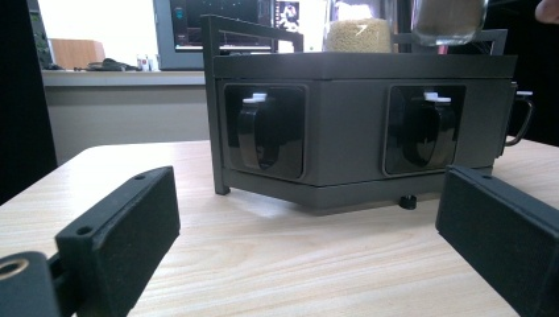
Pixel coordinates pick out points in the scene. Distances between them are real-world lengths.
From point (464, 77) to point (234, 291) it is twenty-two centimetres.
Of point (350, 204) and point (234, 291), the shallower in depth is point (234, 291).
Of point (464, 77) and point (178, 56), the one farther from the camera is point (178, 56).
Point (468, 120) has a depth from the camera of twenty-three centimetres.
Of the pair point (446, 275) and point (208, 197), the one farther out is point (208, 197).
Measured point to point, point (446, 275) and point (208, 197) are eighteen centimetres apart.
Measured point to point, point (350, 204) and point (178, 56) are one hundred eighty-three centimetres apart.
